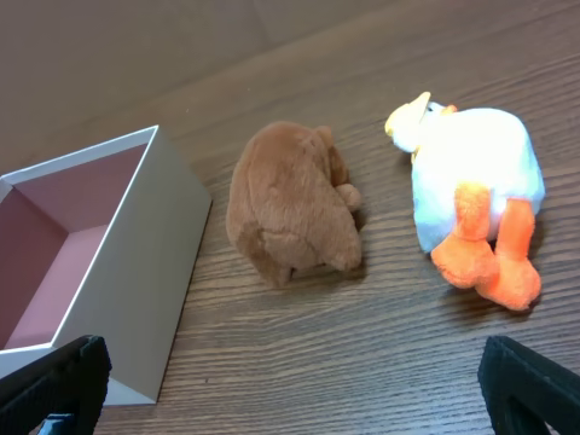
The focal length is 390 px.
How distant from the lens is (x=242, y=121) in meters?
0.47

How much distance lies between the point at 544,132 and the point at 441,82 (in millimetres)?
116

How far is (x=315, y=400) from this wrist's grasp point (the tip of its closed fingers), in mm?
147

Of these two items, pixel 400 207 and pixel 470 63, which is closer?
pixel 400 207

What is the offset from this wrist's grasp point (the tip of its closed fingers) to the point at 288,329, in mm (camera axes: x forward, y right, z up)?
(165, -1, -40)

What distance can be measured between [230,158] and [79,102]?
0.39m

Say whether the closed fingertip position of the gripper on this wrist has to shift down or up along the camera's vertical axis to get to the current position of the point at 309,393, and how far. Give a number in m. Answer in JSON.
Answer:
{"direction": "down", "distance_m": 0.068}

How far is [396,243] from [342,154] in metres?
0.12

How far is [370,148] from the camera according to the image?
35.0 cm

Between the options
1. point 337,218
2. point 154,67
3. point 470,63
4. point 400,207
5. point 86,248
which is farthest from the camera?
point 154,67

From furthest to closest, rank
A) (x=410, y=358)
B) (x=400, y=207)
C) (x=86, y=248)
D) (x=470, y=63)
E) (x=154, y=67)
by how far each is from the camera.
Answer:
(x=154, y=67), (x=86, y=248), (x=470, y=63), (x=400, y=207), (x=410, y=358)

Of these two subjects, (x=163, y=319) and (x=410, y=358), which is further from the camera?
(x=163, y=319)

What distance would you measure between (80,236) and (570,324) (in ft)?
1.44

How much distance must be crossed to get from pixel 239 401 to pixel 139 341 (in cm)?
7.3

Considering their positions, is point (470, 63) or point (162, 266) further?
point (470, 63)

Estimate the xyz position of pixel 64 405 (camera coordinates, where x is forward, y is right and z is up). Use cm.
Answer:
(8.0, -4.7, -3.9)

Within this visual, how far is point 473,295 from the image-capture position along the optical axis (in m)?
0.23

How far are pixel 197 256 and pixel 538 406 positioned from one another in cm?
29.5

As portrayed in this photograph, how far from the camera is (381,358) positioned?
226 mm

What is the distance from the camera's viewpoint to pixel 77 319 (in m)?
0.21

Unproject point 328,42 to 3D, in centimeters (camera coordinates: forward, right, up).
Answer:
(52.0, 5.1, 23.3)

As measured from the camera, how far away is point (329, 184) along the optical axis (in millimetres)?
252

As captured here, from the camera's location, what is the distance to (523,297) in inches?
8.07

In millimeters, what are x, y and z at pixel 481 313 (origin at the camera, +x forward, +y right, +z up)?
(221, 108, -54)

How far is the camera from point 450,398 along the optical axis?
0.20 m

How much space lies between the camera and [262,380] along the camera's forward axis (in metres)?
0.24

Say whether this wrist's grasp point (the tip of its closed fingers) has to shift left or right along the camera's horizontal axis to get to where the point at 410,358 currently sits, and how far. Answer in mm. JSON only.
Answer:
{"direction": "right", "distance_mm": 68}
